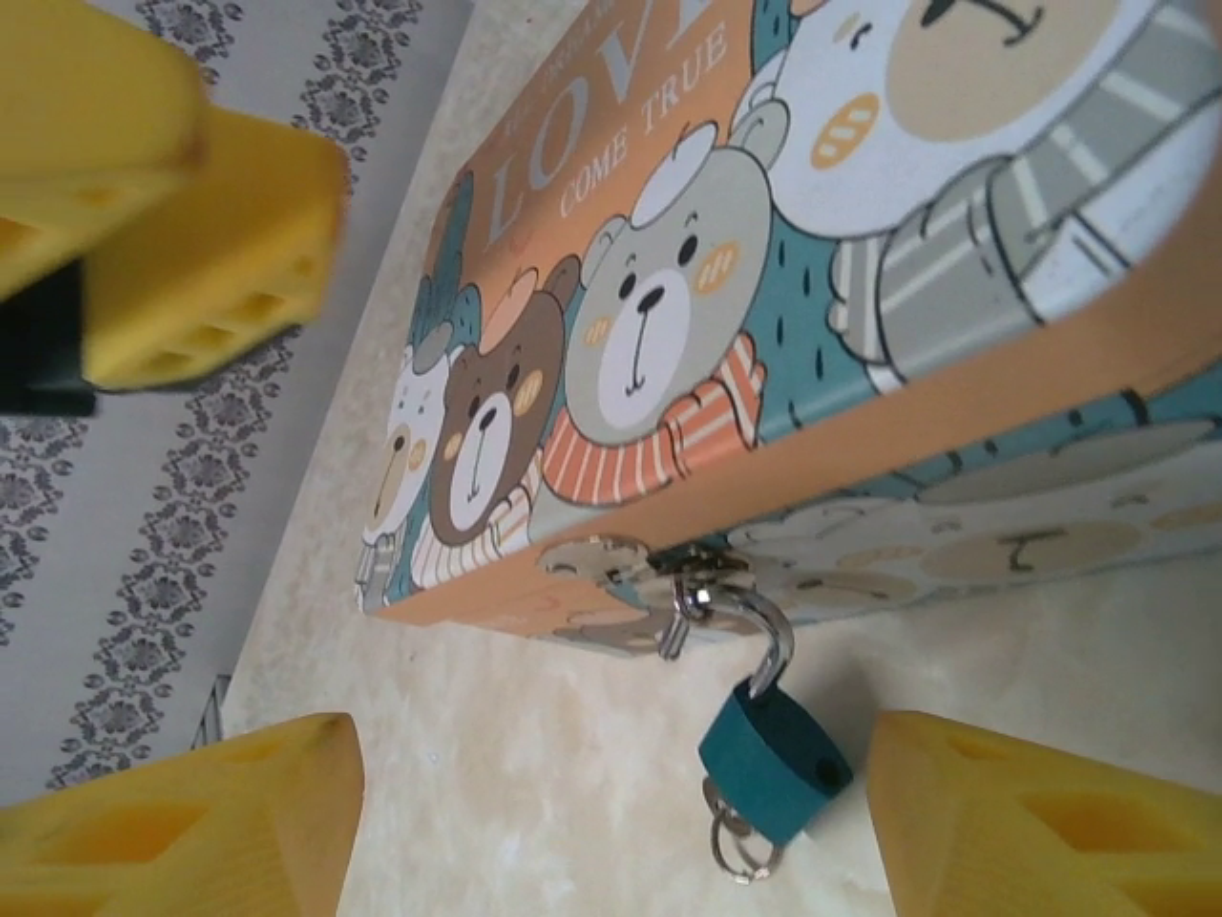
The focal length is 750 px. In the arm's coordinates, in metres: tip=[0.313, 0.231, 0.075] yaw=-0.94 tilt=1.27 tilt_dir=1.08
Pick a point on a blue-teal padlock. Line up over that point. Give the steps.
Blue-teal padlock: pixel (774, 765)
Spot straight below the gripper: (616, 750)
Gap right in the picture ≈ -0.012 m (measured parallel to the ground, though from here the point appears right of the landing spot)
Gap up in the picture ≈ 0.005 m
Picture right, in the arm's axes = (cos(yaw), sin(yaw)) = (cos(-0.94), sin(-0.94)) = (0.590, -0.808)
Picture up, in the arm's axes = (-sin(yaw), cos(yaw)) = (0.808, 0.590)
Move = gap right × picture right + gap up × picture up = -0.012 × (0.590, -0.808) + 0.005 × (0.808, 0.590) = (-0.003, 0.013) m
Goal = tip + move = (0.313, 0.231) + (-0.003, 0.013) = (0.310, 0.244) m
Length of the move = √((-0.003)² + 0.013²) = 0.013 m
Lined up before the move (within 0.02 m)? 0.013 < 0.02, so yes
